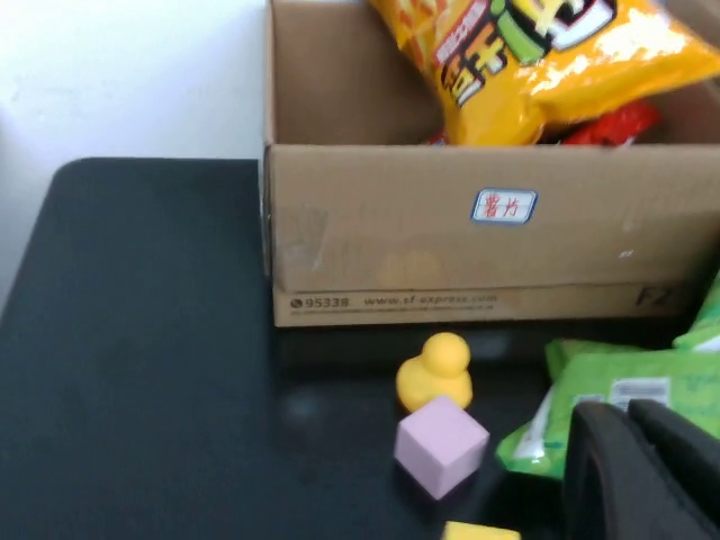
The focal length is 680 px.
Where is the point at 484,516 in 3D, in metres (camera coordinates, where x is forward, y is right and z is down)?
(0.377, 0.071, 0.131)

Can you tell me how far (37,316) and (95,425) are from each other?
0.109m

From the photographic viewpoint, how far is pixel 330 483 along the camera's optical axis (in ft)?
1.268

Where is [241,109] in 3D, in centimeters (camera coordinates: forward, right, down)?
(59.9, -10.1, -14.9)

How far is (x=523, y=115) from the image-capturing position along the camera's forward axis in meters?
0.402

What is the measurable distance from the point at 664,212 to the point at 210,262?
0.319 meters

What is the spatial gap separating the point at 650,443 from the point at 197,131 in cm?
56.8

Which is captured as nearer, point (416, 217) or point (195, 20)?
point (416, 217)

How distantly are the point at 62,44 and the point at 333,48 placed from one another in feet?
0.713

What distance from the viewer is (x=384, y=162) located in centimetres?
38.1

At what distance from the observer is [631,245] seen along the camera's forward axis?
1.467 ft

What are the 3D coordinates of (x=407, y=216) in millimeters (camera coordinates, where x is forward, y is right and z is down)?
(408, 31, -38)

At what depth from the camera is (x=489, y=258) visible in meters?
0.439

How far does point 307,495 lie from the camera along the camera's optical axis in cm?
38.0

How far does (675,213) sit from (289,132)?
31.7 cm

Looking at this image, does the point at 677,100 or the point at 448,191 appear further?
the point at 677,100

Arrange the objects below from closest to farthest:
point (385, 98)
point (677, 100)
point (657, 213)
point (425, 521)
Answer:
point (425, 521) < point (657, 213) < point (677, 100) < point (385, 98)

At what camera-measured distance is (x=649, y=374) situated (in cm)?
36.4

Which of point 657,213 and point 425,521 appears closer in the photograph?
point 425,521

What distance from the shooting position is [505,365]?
0.461 meters

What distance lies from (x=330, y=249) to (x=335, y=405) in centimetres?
9.9

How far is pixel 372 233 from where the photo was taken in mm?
414

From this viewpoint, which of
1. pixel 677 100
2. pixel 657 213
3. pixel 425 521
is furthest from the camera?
pixel 677 100
